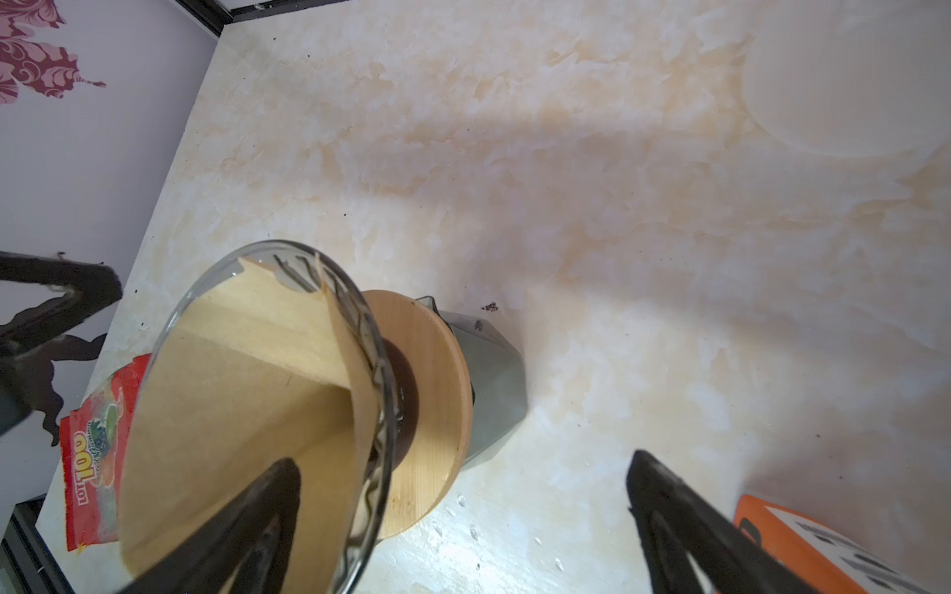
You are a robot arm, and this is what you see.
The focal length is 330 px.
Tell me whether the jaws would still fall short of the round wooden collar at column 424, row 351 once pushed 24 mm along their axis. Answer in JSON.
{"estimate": true}

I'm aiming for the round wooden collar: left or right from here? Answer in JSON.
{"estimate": "left"}

